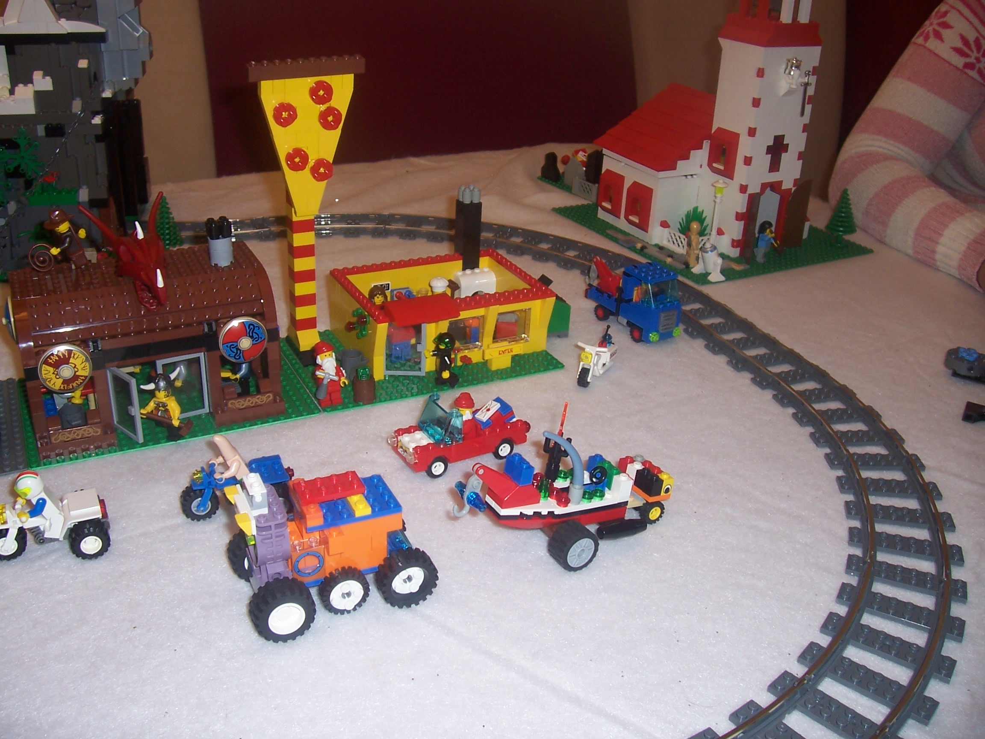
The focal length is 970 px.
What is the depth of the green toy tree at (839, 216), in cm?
102.1
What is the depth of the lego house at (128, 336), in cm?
64.1
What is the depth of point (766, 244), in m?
0.955
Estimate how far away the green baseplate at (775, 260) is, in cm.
110.7
